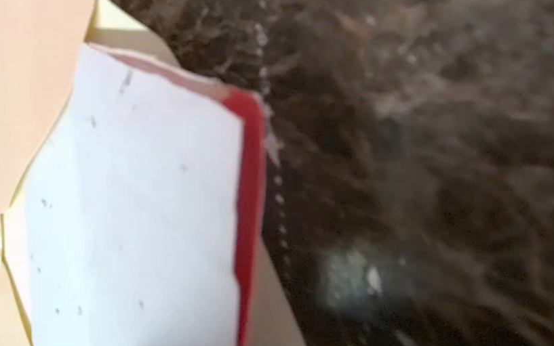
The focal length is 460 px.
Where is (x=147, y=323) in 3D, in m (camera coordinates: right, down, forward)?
(-0.024, 0.025, 0.084)

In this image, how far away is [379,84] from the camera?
73mm

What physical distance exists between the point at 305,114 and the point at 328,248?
2.3 centimetres

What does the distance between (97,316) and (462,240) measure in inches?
2.87

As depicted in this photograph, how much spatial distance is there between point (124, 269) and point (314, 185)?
39 mm

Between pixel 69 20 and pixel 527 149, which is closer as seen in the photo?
pixel 527 149

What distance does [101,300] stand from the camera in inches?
3.82

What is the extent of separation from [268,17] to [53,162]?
64 millimetres

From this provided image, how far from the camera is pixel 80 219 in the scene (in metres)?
0.098

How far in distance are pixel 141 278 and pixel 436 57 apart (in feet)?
0.195

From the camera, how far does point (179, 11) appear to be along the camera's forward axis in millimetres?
84

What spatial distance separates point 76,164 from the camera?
95 millimetres

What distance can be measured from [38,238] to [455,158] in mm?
103

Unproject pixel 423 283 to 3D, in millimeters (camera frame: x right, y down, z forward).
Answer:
(22, 15, 82)

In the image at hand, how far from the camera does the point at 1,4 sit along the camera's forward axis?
4.08 inches

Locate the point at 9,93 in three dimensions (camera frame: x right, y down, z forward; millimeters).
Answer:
(-72, -20, 110)

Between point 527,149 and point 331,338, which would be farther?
point 331,338

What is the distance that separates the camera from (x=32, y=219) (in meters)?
0.118

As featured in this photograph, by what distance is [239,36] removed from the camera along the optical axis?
0.080 m

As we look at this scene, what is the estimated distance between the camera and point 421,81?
71 millimetres
